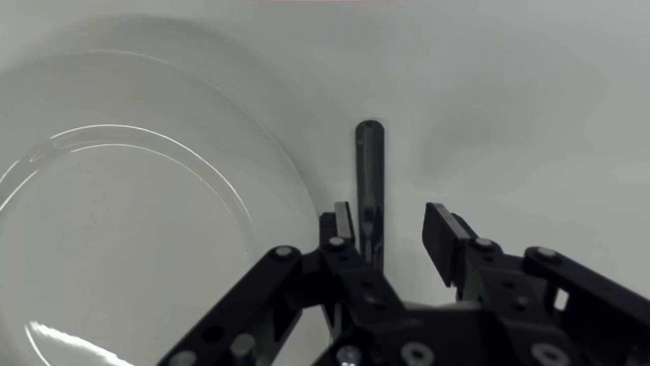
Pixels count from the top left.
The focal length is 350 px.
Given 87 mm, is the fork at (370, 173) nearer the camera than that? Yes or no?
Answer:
No
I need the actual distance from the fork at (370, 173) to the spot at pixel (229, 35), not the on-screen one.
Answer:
Looks like 112 mm.
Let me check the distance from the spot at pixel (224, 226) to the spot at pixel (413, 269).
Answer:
About 109 mm apart.
